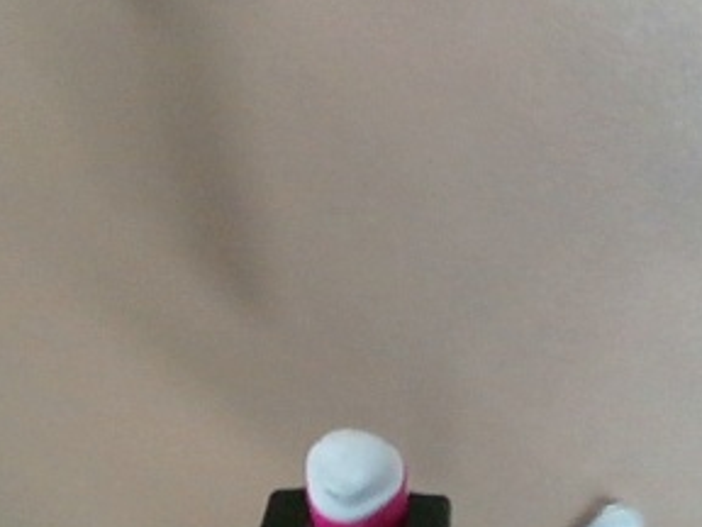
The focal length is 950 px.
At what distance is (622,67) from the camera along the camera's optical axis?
0.830 feet

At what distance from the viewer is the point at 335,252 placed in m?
0.299

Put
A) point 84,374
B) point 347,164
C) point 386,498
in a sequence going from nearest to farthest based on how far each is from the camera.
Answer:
point 386,498
point 347,164
point 84,374

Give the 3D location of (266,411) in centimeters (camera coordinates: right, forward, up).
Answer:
(-3.0, 34.5, -5.3)

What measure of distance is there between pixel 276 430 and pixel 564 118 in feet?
0.525

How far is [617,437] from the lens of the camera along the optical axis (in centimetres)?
34.0

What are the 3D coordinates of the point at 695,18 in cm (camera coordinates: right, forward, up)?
(9.2, 24.3, 6.5)

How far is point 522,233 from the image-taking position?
0.289 m

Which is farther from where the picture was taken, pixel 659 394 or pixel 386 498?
pixel 659 394

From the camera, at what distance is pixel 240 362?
0.332 m

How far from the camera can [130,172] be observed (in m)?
0.288

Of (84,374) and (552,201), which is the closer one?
(552,201)

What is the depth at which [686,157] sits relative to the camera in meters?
0.268

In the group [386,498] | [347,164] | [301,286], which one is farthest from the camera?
[301,286]

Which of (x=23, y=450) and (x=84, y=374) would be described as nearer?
(x=84, y=374)

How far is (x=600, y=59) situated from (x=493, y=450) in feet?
0.518

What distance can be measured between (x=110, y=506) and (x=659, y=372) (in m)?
0.219

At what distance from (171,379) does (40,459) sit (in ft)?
0.238

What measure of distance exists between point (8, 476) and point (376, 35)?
0.775ft

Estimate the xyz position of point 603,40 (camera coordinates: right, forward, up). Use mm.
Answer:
(68, 249, 60)

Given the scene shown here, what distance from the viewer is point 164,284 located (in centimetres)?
31.3

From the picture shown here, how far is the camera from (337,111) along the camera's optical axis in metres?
0.269

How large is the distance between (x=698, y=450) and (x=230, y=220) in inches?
7.44
